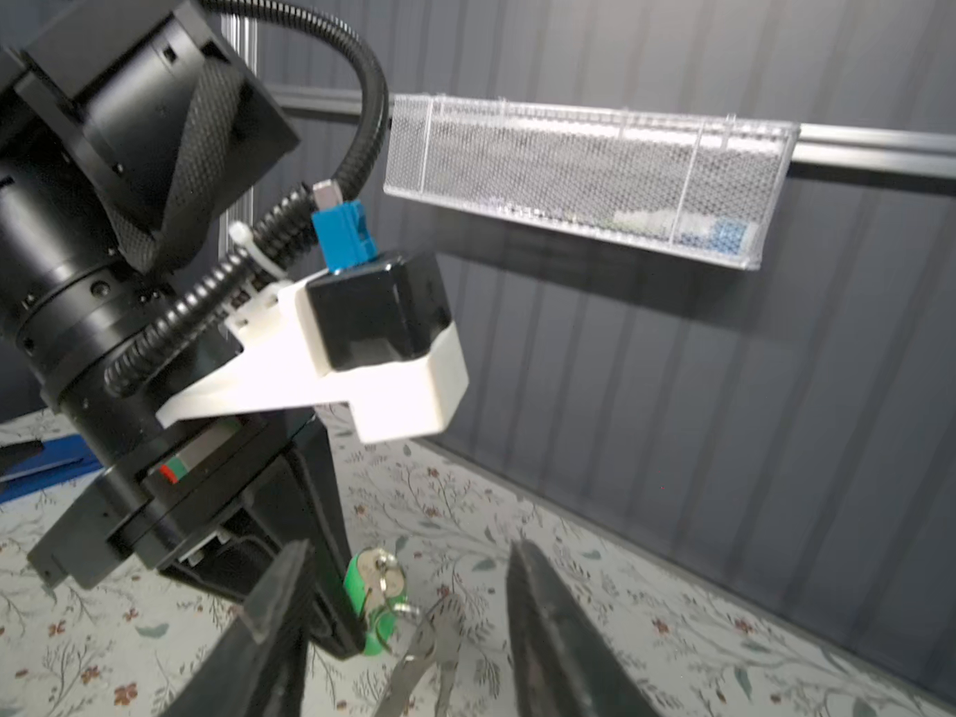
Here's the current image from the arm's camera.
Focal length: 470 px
Aligning the TCP with the green key tag requires a shift to the left.
The fingertips would draw even with the green key tag after a forward move of 5 cm.
